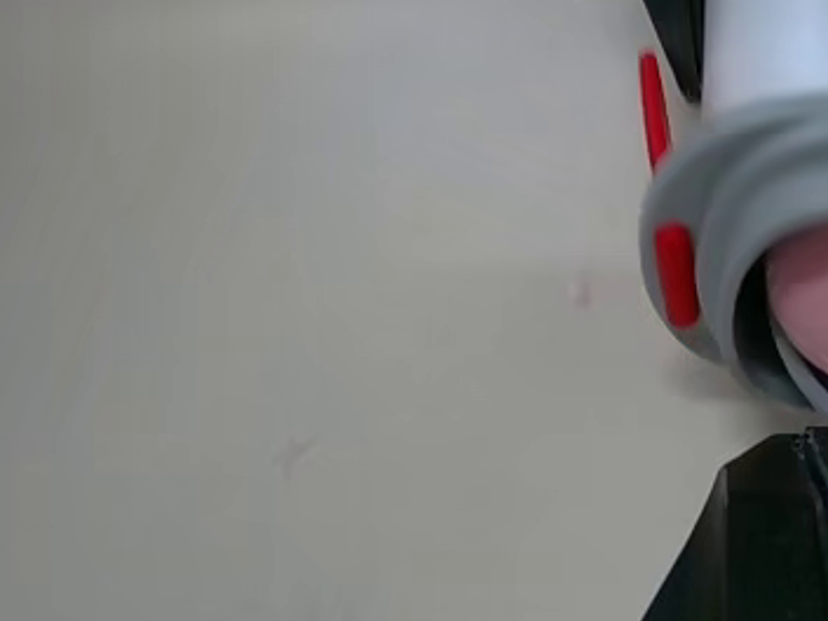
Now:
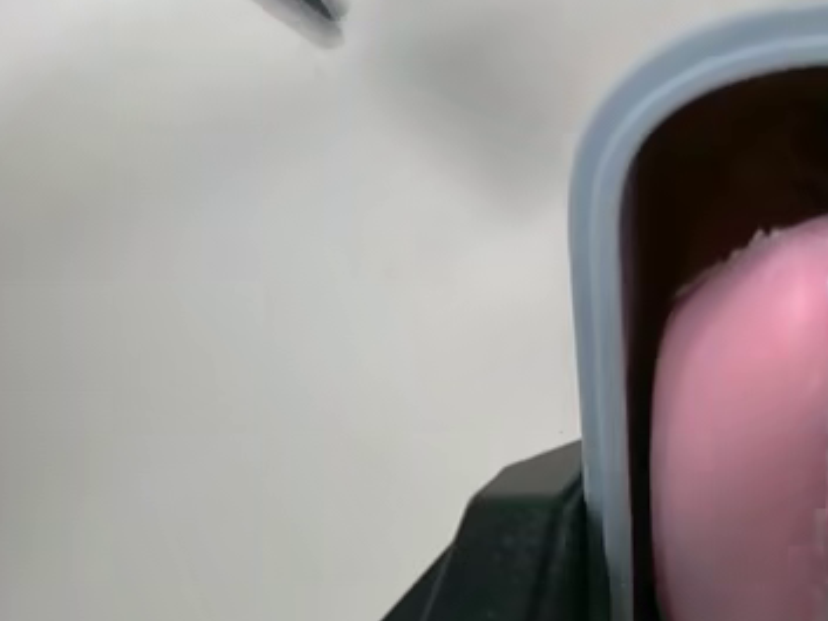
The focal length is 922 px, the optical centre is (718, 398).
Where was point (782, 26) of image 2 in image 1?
moved
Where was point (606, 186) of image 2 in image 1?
moved
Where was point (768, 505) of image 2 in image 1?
moved
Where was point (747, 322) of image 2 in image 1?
moved
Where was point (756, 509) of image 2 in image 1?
moved
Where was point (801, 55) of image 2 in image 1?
moved
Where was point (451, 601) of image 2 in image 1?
on the gripper
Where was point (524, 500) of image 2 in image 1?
on the gripper
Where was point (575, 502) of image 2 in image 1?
on the gripper
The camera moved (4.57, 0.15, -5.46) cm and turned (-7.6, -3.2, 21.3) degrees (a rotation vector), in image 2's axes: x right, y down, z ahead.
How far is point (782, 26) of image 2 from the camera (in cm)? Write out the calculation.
Same point in image 1: it moved, so can't triangulate
Depth ~ 6.3 cm
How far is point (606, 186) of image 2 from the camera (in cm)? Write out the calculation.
Same point in image 1: it moved, so can't triangulate
Depth ~ 6.5 cm
